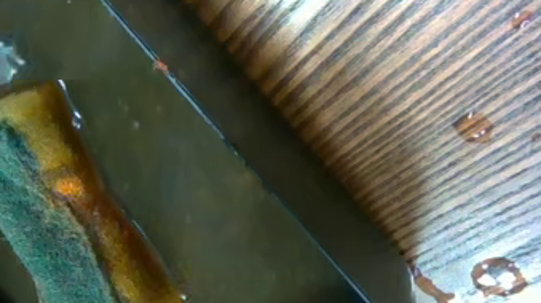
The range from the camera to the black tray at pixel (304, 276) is 17.0 centimetres.
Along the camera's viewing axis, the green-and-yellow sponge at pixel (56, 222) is 15.9 centimetres out.
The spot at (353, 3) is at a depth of 13.4 centimetres.
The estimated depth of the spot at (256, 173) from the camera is 11.7 centimetres.
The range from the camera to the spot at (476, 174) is 14.3 centimetres.
